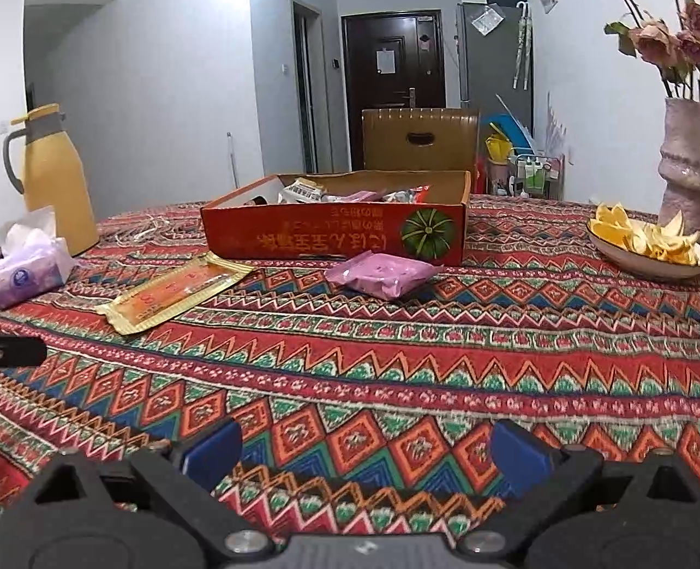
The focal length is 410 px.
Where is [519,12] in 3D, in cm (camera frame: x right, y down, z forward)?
(122.0, -209.2, 235.0)

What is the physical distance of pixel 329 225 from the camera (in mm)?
455

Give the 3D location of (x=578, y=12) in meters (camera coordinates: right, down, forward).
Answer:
(0.964, -1.233, 1.272)

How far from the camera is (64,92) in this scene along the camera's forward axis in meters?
3.01

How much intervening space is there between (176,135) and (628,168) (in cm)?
311.9

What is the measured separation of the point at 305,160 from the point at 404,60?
6.154ft

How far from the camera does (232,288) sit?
0.43 m

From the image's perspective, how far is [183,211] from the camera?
2.737 feet

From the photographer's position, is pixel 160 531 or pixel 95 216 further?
pixel 95 216

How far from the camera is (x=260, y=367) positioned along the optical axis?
29.4 centimetres

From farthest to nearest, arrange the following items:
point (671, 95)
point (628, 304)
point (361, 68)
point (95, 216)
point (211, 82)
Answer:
point (361, 68), point (95, 216), point (211, 82), point (671, 95), point (628, 304)

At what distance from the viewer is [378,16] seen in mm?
4074

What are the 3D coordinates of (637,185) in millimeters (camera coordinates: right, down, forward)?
(841, -319, 959)

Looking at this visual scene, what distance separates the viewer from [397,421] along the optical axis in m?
0.23

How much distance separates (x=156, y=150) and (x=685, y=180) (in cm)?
352.0

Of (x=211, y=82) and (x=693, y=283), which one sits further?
(x=211, y=82)

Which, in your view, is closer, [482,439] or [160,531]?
[160,531]

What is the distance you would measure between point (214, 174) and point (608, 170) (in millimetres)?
2748

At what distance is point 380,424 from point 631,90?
1.29 metres

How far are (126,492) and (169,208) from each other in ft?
3.03

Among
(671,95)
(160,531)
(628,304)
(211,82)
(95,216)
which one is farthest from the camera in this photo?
(95,216)

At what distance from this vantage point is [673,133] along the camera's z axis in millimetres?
470

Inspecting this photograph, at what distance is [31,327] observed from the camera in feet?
1.30
